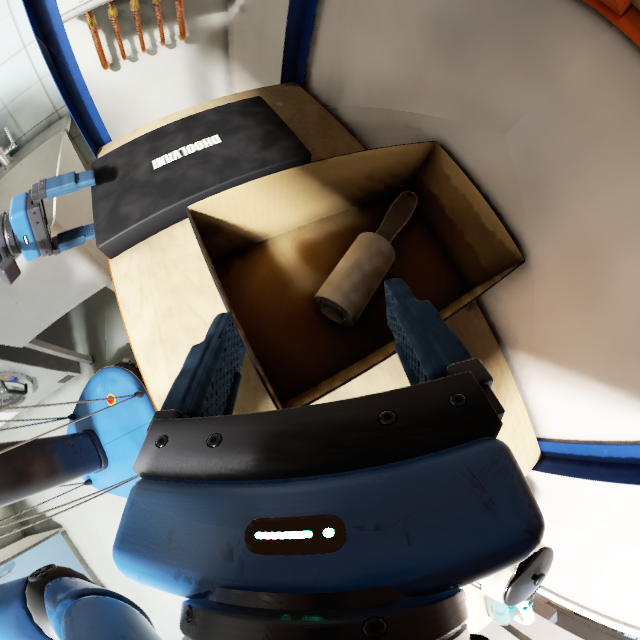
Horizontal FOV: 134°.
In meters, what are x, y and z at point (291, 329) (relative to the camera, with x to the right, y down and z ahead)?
(-0.032, 0.011, 0.305)

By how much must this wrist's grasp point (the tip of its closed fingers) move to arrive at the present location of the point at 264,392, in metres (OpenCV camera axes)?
(-0.055, 0.081, 0.133)

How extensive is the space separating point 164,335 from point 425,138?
42.3 cm

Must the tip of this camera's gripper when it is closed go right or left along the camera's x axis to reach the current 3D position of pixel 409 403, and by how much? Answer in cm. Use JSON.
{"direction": "right", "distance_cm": 2.7}

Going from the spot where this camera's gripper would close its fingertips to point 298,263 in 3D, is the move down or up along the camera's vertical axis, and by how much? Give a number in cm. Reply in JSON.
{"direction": "up", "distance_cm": 6.7}

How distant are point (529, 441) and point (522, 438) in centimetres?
2.2

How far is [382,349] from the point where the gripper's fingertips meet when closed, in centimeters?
14.7

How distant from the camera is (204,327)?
0.293m

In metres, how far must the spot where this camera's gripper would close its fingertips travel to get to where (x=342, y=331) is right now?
0.164

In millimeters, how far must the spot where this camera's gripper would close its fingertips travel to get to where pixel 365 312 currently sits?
181

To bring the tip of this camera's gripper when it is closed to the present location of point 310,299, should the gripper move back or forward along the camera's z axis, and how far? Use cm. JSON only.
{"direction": "forward", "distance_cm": 16.4}

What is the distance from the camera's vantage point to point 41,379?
0.779 m

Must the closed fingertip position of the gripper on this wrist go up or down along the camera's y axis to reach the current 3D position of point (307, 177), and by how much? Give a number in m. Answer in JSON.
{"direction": "up", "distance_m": 0.143}

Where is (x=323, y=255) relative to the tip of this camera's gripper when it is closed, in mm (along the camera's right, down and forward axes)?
(10, -78, 181)

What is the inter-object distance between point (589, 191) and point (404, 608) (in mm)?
321

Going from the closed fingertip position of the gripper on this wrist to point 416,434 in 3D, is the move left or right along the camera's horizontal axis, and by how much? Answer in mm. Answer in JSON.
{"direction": "right", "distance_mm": 26}

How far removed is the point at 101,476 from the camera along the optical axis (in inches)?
28.33

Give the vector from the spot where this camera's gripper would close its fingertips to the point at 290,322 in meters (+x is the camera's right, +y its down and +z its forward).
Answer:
(-0.028, 0.005, 0.153)

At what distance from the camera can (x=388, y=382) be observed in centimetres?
31.1

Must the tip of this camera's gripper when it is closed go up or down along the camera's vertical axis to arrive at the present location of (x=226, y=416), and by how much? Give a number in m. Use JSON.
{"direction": "down", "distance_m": 0.028}
